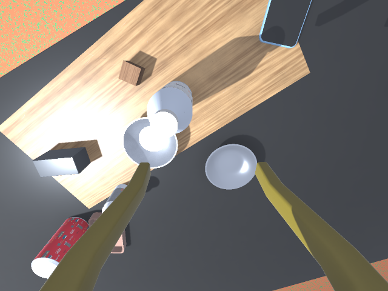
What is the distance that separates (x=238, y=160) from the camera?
1.421 feet

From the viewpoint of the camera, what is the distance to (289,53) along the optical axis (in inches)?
13.71

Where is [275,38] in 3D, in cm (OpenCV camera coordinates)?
(14.5, -19.0, 33.1)

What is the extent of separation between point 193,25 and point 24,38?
1000mm

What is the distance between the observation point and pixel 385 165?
44.8 centimetres

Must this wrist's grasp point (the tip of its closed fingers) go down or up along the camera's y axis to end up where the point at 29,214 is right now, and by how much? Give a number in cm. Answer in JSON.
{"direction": "down", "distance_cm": 16.5}

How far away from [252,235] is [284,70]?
442mm

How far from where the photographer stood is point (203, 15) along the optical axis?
1.061 ft

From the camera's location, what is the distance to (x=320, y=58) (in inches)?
13.89

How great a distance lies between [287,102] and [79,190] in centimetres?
52.6

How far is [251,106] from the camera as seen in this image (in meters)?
0.387

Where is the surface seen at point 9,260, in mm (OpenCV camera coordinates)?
(-556, 345, 563)

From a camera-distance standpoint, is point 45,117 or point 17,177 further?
point 17,177

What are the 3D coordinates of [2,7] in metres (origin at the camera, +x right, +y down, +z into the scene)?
(-0.846, -0.610, 0.824)

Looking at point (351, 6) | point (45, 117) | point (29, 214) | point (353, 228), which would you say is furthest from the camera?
point (353, 228)

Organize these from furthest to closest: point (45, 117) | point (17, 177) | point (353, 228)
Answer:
point (353, 228)
point (17, 177)
point (45, 117)

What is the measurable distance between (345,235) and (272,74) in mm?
521

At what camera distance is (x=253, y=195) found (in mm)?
478

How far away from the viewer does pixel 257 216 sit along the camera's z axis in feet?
1.662

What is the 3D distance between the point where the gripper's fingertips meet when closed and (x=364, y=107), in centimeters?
43.5

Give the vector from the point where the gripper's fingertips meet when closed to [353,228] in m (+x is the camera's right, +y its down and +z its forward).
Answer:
(0.445, 0.216, 0.377)

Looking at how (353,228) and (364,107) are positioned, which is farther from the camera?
(353,228)

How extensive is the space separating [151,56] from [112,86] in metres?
0.098

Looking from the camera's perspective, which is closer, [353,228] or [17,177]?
[17,177]

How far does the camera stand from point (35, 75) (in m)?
0.359

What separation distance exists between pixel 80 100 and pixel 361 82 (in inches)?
22.24

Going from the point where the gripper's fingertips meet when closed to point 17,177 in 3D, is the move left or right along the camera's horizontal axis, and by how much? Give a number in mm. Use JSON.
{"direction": "left", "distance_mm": 432}
